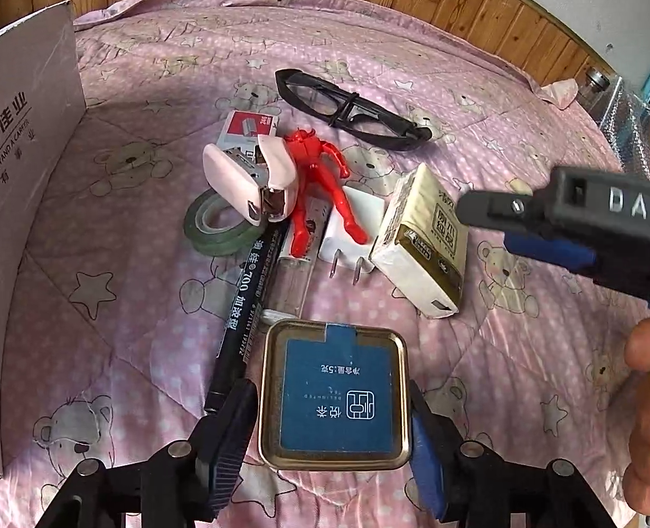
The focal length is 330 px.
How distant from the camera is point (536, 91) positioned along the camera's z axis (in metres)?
0.61

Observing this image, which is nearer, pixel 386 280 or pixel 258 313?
pixel 258 313

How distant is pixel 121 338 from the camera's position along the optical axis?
0.13 metres

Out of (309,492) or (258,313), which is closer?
(309,492)

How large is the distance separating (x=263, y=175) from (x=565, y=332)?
23.4 cm

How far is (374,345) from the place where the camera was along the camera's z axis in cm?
9.8

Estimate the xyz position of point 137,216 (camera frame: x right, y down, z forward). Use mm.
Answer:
(-110, -31, 168)

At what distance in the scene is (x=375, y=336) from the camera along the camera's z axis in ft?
0.33

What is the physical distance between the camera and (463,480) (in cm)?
6.1

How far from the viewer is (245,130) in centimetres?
20.8

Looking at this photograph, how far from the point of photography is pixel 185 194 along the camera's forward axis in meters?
0.18

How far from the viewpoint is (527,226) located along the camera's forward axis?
115mm

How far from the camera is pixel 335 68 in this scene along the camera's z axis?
1.112 feet

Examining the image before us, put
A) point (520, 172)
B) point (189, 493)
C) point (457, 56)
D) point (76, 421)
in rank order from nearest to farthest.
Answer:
point (189, 493)
point (76, 421)
point (520, 172)
point (457, 56)

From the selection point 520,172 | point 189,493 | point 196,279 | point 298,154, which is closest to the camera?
point 189,493

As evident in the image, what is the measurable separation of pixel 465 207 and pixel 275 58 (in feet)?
1.00

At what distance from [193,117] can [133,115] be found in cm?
5.8

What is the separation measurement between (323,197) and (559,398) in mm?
203

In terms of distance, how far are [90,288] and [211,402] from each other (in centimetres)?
9.1

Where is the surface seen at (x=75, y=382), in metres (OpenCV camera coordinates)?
(-0.118, 0.051, 0.111)

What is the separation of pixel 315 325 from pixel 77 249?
5.97 inches

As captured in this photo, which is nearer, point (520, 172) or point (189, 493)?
point (189, 493)

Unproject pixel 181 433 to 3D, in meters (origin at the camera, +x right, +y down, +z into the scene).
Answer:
(-0.061, 0.070, 0.113)
